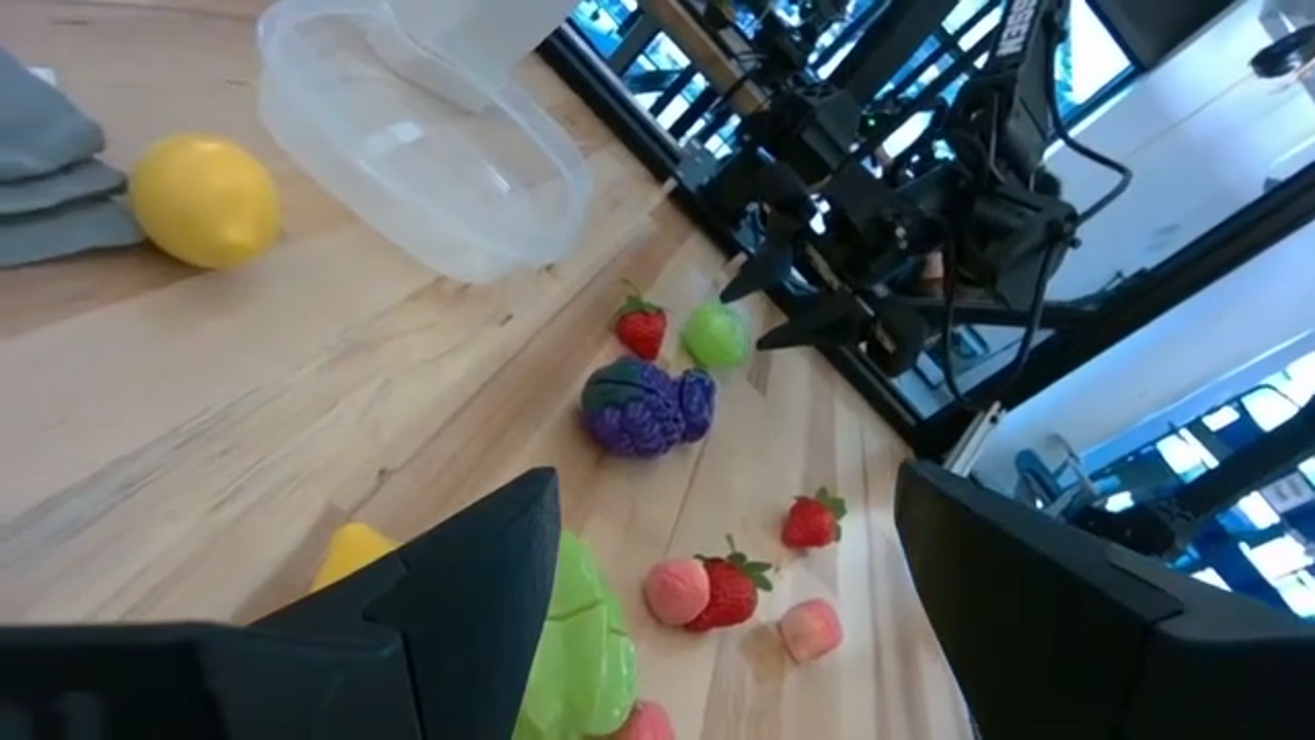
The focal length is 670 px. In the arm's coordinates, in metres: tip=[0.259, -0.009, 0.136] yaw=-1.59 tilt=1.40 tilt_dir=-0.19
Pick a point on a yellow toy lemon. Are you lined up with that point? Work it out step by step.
Yellow toy lemon: pixel (202, 194)
Going straight down, the gripper lands: below the image
Error right in the image ≈ -0.119 m
Error up in the image ≈ 0.133 m
Image right, in the arm's axes = (cos(yaw), sin(yaw)) = (cos(-1.59), sin(-1.59)) = (-0.019, -1.000)
Image up, in the arm's axes = (-sin(yaw), cos(yaw)) = (1.000, -0.019)
Move = error right × image right + error up × image up = -0.119 × (-0.019, -1.000) + 0.133 × (1.000, -0.019) = (0.135, 0.116) m
Goal = tip + move = (0.259, -0.009) + (0.135, 0.116) = (0.394, 0.107) m
Distance to move = √(0.135² + 0.116²) = 0.178 m
Lined up (within 0.02 m)? 0.178 ≥ 0.02, so no
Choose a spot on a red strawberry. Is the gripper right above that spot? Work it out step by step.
Red strawberry: pixel (810, 531)
Going straight down, the gripper lands: below the image
Error right in the image ≈ 0.236 m
Error up in the image ≈ 0.225 m
Image right, in the arm's axes = (cos(yaw), sin(yaw)) = (cos(-1.59), sin(-1.59)) = (-0.019, -1.000)
Image up, in the arm's axes = (-sin(yaw), cos(yaw)) = (1.000, -0.019)
Move = error right × image right + error up × image up = 0.236 × (-0.019, -1.000) + 0.225 × (1.000, -0.019) = (0.221, -0.240) m
Goal = tip + move = (0.259, -0.009) + (0.221, -0.240) = (0.480, -0.249) m
Distance to move = √(0.221² + (-0.240)²) = 0.326 m
Lined up (within 0.02 m)? 0.326 ≥ 0.02, so no
